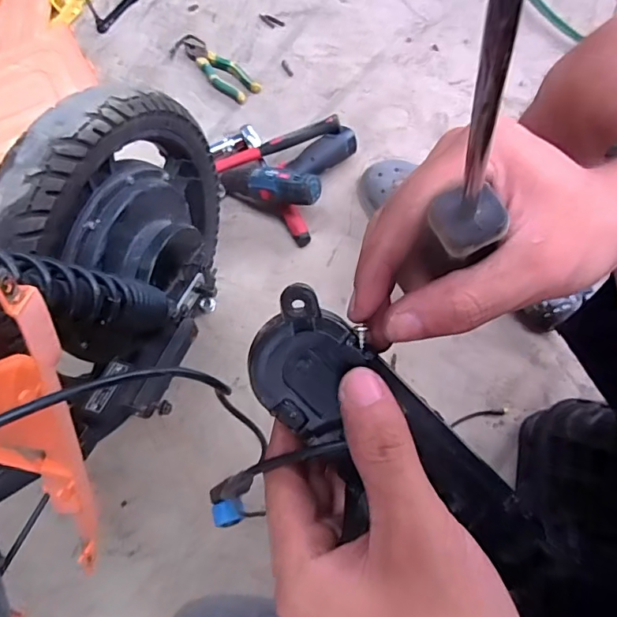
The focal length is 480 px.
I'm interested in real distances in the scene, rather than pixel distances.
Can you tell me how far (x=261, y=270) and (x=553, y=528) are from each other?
0.505 m

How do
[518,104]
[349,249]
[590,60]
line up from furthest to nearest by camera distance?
[518,104] → [349,249] → [590,60]

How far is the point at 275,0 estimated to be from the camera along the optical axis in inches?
38.32

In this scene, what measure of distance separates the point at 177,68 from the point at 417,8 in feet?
1.597

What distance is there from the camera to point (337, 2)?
37.97 inches

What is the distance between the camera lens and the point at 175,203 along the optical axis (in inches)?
22.13

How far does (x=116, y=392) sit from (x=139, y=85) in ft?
2.327

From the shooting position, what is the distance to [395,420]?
174 mm

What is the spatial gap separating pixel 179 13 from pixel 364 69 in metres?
0.405

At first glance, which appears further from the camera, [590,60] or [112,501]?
[112,501]

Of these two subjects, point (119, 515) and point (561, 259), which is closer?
point (561, 259)

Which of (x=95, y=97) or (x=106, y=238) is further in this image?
(x=106, y=238)

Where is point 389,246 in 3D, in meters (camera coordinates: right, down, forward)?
(0.030, -0.023, 0.179)

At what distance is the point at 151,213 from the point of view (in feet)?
1.714

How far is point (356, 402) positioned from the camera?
176 mm

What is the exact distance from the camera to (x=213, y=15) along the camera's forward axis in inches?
38.27

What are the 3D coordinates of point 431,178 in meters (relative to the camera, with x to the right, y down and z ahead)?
(0.046, -0.048, 0.180)

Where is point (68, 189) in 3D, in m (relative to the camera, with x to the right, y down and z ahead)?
(-0.200, -0.099, 0.396)

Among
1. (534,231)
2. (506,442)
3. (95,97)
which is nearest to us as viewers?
(534,231)

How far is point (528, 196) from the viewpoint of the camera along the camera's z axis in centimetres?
17.8

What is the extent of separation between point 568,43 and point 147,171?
33.16 inches

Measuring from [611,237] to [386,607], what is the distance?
0.514 ft

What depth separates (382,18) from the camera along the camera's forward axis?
94.9cm
